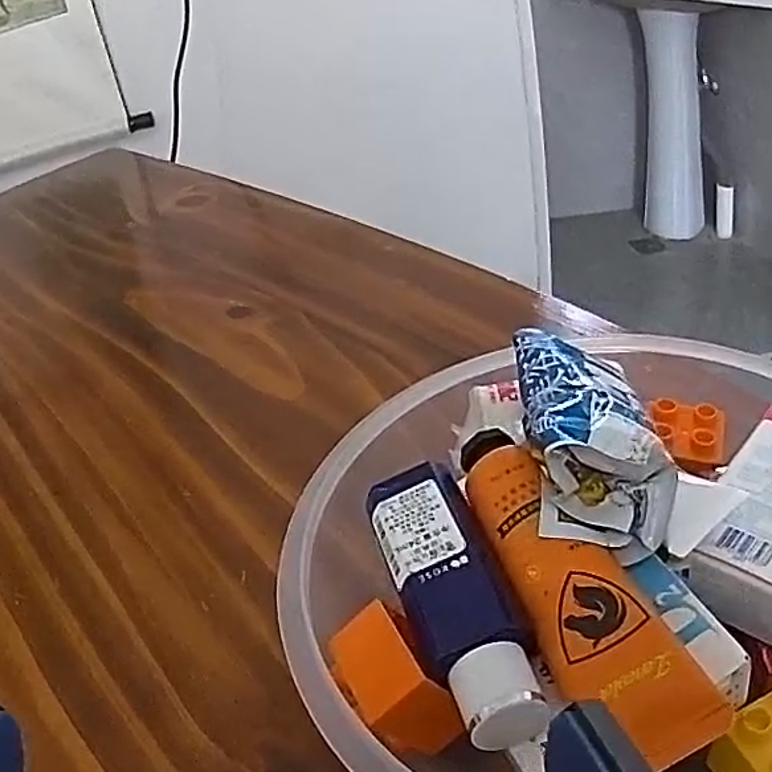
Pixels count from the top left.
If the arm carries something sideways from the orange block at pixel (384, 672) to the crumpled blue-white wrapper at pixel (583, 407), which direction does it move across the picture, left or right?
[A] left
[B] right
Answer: [B]
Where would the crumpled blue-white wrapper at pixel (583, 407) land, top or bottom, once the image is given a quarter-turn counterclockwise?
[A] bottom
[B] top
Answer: [B]
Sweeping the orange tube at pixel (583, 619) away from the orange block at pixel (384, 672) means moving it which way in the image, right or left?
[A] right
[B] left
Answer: [A]
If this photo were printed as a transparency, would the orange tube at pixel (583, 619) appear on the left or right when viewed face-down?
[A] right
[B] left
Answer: [B]
